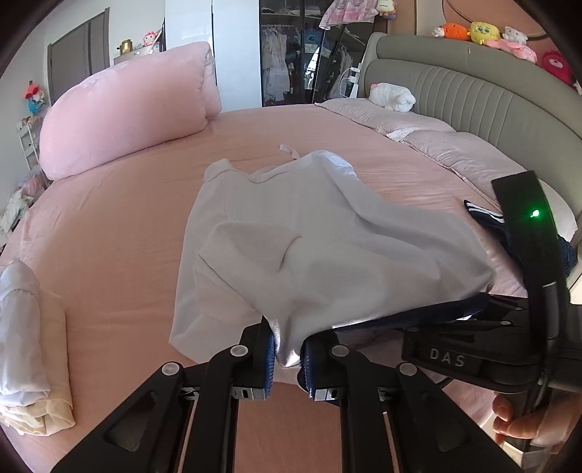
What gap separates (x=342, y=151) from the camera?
54.0 cm

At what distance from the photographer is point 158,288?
22.9 cm

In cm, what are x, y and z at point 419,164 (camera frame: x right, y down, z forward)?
(37.2, -23.8, 52.2)

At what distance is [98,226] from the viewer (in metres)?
0.324

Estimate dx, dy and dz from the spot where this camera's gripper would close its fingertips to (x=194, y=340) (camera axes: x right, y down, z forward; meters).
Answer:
(-0.082, 0.045, 0.041)

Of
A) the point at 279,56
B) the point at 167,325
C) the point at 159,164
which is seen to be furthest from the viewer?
the point at 279,56

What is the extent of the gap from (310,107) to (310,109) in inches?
3.58

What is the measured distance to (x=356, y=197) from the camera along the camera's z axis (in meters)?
0.310

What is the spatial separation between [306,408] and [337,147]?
59.6 cm

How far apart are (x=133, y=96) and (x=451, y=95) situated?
4.263ft

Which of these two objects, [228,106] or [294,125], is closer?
[294,125]

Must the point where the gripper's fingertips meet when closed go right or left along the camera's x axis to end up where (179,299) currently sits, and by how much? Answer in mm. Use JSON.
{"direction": "left", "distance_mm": 113}

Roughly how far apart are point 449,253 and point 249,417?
0.207m

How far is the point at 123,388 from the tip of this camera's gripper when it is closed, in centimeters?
18.5

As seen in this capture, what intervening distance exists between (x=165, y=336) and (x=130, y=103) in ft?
2.539

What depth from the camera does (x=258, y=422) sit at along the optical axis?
0.134 m

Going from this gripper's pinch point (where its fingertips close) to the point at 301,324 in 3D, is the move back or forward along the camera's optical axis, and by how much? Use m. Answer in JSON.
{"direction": "back", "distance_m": 0.032}

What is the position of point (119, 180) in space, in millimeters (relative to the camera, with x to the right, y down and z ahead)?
(-464, -187, 468)

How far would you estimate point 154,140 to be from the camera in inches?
25.07

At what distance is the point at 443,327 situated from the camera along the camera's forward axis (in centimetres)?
9.1

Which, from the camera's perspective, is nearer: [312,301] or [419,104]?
[312,301]

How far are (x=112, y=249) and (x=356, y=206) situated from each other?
38.0 centimetres

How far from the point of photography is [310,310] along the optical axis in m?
0.103

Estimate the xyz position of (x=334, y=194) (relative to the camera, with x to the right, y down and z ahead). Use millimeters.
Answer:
(69, -80, 324)

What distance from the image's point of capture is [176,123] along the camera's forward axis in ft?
2.071

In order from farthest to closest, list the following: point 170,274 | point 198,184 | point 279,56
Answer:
point 279,56
point 198,184
point 170,274

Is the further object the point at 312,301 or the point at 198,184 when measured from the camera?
the point at 198,184
